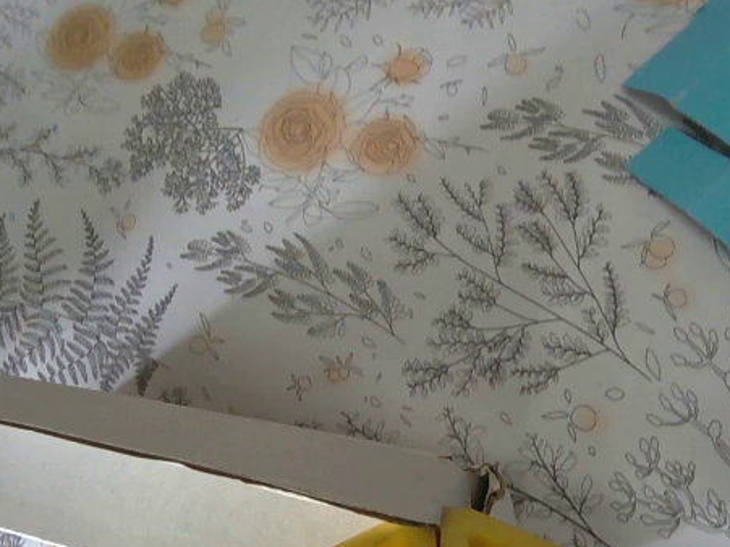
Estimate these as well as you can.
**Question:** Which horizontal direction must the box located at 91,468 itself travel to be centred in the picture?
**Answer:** Right

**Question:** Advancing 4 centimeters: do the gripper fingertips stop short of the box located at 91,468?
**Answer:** Nope

